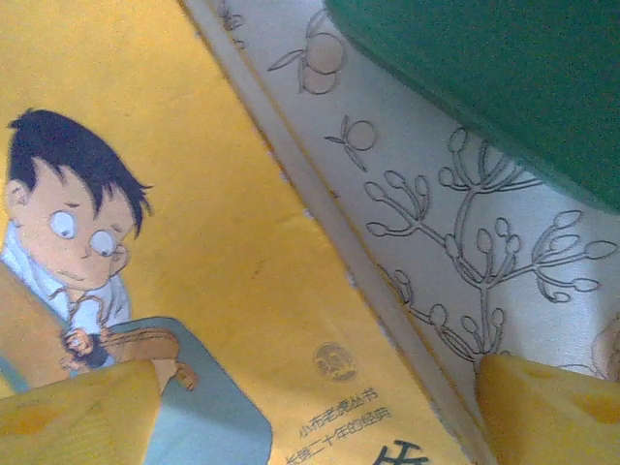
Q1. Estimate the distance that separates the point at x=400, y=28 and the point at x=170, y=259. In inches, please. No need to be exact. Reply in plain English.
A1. The straight-line distance between the point at x=400, y=28 and the point at x=170, y=259 is 3 inches.

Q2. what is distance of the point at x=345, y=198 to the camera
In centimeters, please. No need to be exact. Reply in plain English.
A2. The point at x=345, y=198 is at a depth of 9 centimeters.

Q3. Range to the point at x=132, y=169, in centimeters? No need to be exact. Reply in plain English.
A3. The range from the camera to the point at x=132, y=169 is 10 centimeters.

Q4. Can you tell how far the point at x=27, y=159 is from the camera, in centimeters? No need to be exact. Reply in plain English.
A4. The point at x=27, y=159 has a depth from the camera of 10 centimeters.

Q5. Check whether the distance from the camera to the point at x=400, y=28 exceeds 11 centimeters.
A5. No

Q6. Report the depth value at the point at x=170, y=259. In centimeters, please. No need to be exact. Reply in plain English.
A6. The camera sees the point at x=170, y=259 at a depth of 10 centimeters.

